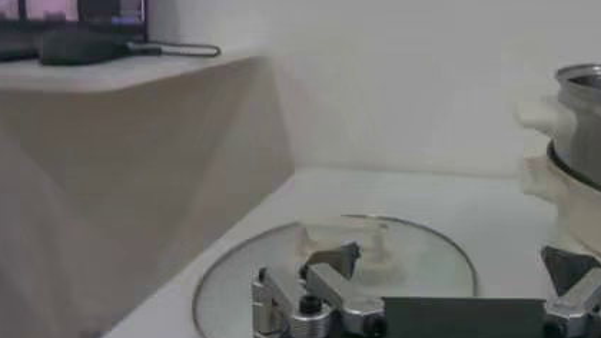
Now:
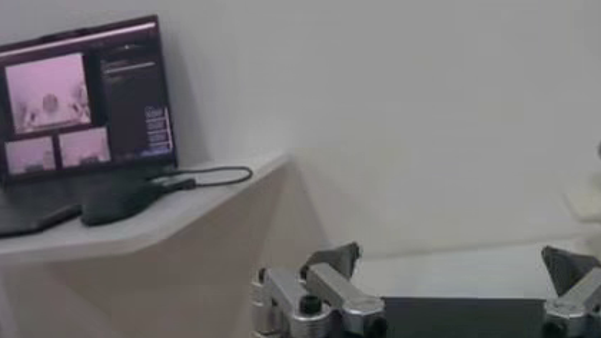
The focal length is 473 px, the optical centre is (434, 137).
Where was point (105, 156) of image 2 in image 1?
[72, 16]
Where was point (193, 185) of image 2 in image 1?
[159, 52]
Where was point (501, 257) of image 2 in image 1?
[453, 183]
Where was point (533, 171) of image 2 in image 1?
[499, 107]
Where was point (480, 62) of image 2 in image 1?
out of view
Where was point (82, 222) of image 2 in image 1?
[39, 63]
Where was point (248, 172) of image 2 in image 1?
[216, 50]
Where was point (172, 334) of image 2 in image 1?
[120, 209]
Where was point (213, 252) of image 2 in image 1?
[172, 135]
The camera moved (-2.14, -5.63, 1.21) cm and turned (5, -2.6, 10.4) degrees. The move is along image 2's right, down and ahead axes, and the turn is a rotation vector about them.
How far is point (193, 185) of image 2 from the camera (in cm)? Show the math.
In image 1: (159, 52)
Lens distortion: small
With the camera's turn undone = (159, 52) rotated by (-5, 2.6, -10.4) degrees = (182, 143)
Shift in y = 143 - 185 = -42 px
Pixels from centre = 143 - 137 = 6 px
Depth = (focal length * move down - pixels from centre * move ahead) / shift = (473 * (-5.63) - 6 * 1.21) / (-42) = (-2662.99 - 7.26) / (-42) = -2670.25 / (-42) = 63.6 cm
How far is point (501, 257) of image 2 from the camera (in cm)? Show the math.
In image 1: (453, 183)
Lens distortion: small
With the camera's turn undone = (453, 183) rotated by (-5, 2.6, -10.4) degrees = (487, 219)
Shift in y = 219 - 257 = -38 px
Pixels from centre = 219 - 137 = 82 px
Depth = (focal length * move down - pixels from centre * move ahead) / shift = (473 * (-5.63) - 82 * 1.21) / (-38) = (-2662.99 - 99.22) / (-38) = -2762.21 / (-38) = 72.7 cm
